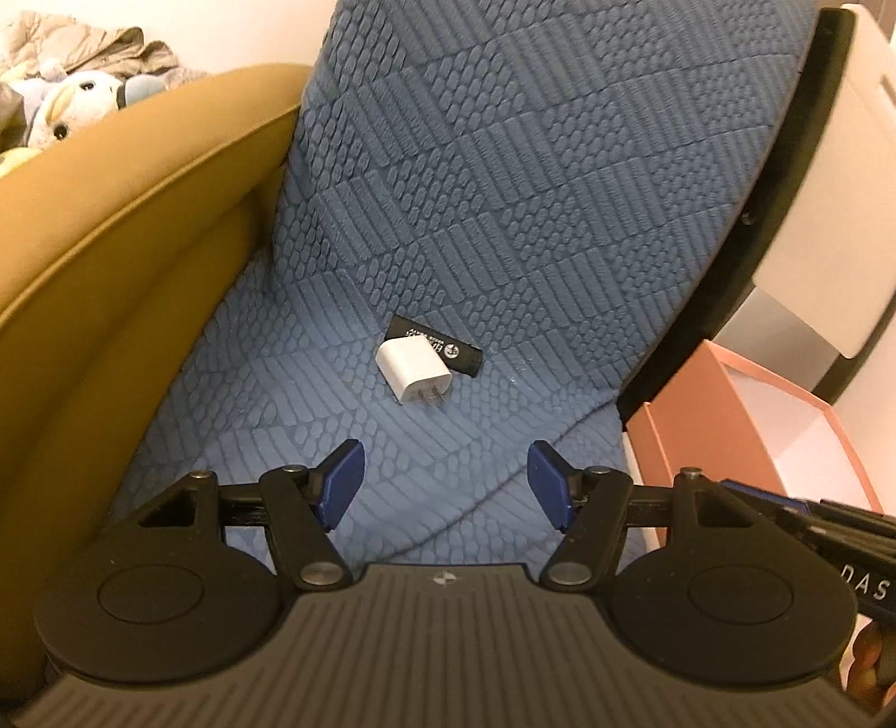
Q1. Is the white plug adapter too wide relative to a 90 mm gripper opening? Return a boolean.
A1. false

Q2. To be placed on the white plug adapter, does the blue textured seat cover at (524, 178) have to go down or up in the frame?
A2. down

